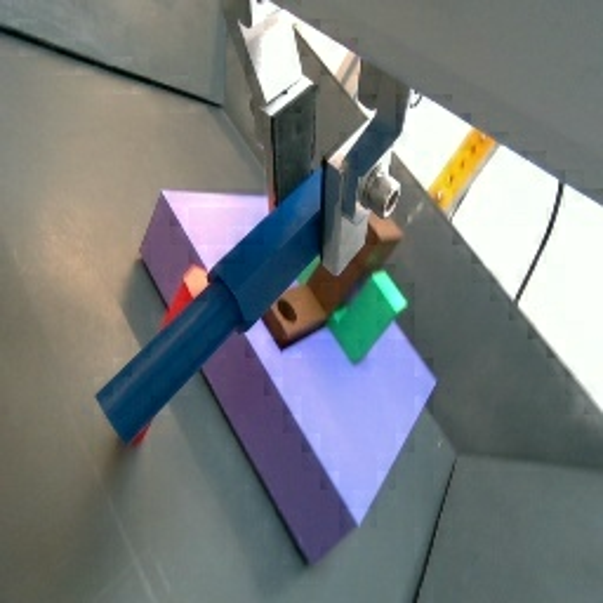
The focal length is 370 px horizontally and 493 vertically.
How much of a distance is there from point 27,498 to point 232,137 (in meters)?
0.484

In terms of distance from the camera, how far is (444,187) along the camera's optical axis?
0.525 meters

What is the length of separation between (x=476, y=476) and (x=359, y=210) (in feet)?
1.294

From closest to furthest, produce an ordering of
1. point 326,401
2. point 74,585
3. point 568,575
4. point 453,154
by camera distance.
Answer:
point 74,585
point 326,401
point 568,575
point 453,154

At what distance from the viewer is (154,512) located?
0.692 ft

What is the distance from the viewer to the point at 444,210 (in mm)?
532

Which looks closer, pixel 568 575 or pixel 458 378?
pixel 568 575

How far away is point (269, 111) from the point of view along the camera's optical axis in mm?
127

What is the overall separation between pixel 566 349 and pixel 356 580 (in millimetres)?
386

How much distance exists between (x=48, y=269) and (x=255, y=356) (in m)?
0.151

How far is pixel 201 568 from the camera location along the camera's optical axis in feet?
0.690

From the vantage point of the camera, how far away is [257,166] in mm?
581

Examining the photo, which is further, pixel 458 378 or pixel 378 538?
pixel 458 378

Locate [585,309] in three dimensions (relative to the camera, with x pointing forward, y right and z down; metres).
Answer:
(0.470, 0.375, 0.008)

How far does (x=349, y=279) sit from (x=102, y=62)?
0.368 metres

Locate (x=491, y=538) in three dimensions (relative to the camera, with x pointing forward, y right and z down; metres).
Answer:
(0.336, 0.181, 0.165)

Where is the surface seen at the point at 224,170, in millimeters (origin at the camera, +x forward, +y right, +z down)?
(501, -96, -134)

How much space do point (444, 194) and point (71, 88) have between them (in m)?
0.474

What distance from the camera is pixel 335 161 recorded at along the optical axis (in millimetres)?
114

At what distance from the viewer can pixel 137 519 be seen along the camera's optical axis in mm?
203

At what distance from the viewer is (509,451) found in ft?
1.474

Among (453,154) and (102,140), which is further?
(453,154)

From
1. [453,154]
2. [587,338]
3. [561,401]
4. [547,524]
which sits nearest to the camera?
[547,524]
